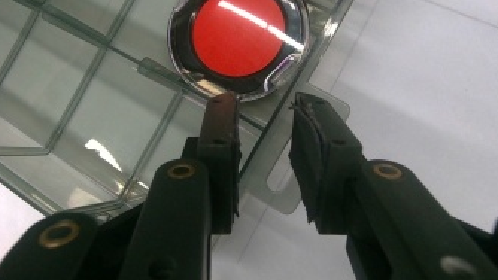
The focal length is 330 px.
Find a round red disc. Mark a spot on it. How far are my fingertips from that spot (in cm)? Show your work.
Where the fingertips would meet: at (265, 131), depth ≈ 11.2 cm
Round red disc: at (239, 21), depth ≈ 13.7 cm
Ahead = object depth - fingertip depth = 13.7 - 11.2 = 2.5 cm
Right of the fingertips ≈ -0.9 cm
Down from the fingertips ≈ -4.5 cm
Total distance = √(ahead² + right² + down²) = √(2.5² + (-0.9)² + (-4.5)²) = 5.2 cm
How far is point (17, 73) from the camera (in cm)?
17.1
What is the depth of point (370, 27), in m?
0.140
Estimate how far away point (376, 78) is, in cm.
13.7
